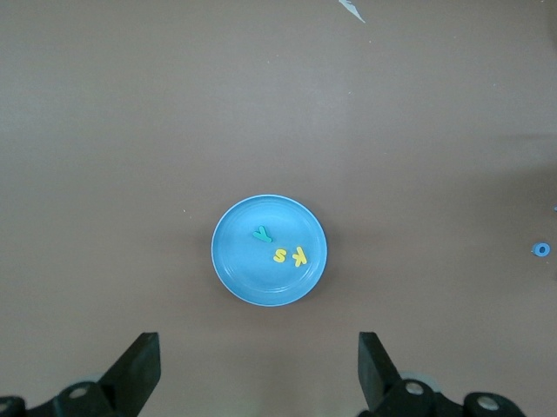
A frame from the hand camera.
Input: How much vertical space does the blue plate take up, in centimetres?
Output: 1.9 centimeters
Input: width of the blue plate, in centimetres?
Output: 19.8 centimeters
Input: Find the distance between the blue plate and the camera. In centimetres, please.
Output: 59.7 centimeters
